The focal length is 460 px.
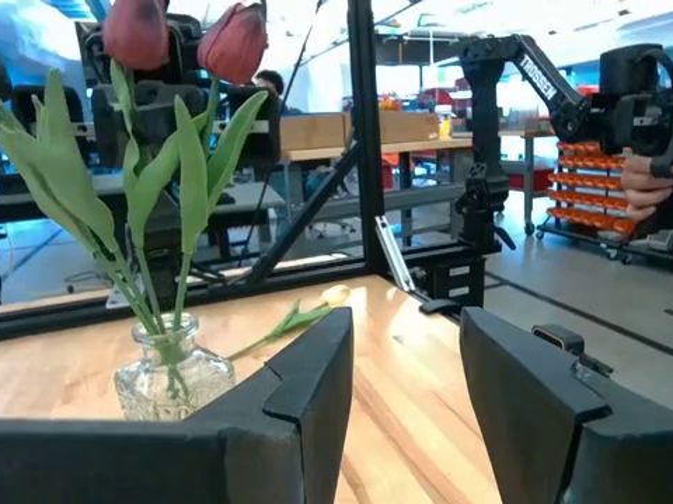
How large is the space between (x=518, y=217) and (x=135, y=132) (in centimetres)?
465.2

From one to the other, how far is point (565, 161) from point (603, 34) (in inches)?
65.12

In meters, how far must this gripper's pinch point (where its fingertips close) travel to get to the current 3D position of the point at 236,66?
0.211

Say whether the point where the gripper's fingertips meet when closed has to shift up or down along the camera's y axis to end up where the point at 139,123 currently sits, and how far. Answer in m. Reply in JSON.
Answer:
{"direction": "up", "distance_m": 0.098}

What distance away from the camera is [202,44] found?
261 mm

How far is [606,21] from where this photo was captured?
446.0cm

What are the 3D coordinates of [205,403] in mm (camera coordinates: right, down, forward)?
(-91, 106, 321)

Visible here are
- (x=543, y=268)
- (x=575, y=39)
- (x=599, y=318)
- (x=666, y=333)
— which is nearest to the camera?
(x=666, y=333)

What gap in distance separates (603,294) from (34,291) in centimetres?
406.0

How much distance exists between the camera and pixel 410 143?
108.16 inches

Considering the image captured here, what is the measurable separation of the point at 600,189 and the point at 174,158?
4.163 metres

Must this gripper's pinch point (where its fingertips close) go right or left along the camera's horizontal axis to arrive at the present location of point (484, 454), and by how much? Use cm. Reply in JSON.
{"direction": "right", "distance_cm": 10.1}

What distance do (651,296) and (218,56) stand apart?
3.229 m

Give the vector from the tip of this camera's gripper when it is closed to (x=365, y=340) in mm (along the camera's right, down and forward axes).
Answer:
(20, 92, 463)

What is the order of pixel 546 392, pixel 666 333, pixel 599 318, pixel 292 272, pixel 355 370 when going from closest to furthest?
pixel 546 392
pixel 355 370
pixel 292 272
pixel 666 333
pixel 599 318

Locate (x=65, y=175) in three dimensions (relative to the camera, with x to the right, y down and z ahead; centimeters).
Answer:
(-16.0, -4.5, 27.9)

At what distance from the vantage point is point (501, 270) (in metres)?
3.419

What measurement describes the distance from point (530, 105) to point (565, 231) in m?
1.261

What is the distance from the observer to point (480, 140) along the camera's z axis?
0.863 metres

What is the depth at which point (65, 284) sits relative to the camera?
366.2cm

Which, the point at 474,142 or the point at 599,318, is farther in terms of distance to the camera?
the point at 599,318

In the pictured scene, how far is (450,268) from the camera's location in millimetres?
879

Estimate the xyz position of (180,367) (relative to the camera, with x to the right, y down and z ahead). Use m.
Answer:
(-0.110, 0.082, 0.328)

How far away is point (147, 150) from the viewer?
30.3cm

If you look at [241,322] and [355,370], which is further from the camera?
[241,322]

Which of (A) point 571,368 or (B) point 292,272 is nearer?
(A) point 571,368

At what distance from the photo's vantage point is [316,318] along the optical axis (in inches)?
25.49
